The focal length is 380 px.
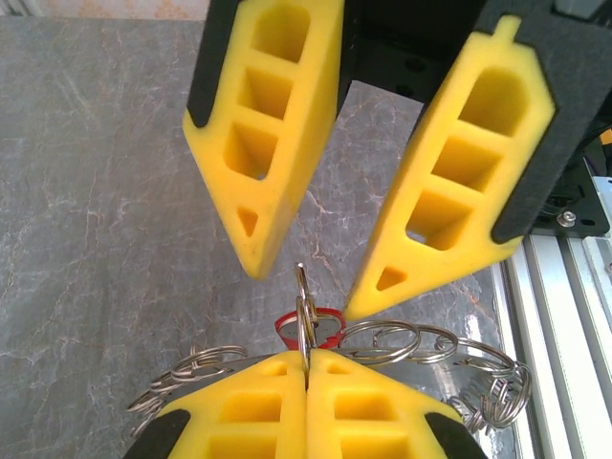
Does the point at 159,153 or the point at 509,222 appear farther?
the point at 159,153

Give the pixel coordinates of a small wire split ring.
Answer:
[303, 306]

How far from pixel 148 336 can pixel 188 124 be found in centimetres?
24.7

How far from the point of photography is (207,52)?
0.251 ft

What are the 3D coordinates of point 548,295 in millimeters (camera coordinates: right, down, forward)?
(192, 50, 289)

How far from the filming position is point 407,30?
103 mm

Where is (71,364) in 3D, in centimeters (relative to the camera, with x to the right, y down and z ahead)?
(-17.0, 9.9, 27.5)

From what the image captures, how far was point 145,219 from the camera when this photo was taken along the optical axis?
0.348 m

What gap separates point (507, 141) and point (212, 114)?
5.8cm

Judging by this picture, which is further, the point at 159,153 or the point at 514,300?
the point at 159,153

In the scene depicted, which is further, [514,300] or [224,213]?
[514,300]

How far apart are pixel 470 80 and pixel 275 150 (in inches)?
1.53

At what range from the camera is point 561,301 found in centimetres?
28.5

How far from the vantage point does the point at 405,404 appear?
6.6cm

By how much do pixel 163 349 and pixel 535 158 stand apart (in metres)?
0.275

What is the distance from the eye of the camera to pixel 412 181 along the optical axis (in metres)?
0.073

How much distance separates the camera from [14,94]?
1.551 ft

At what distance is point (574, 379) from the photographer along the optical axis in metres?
0.254
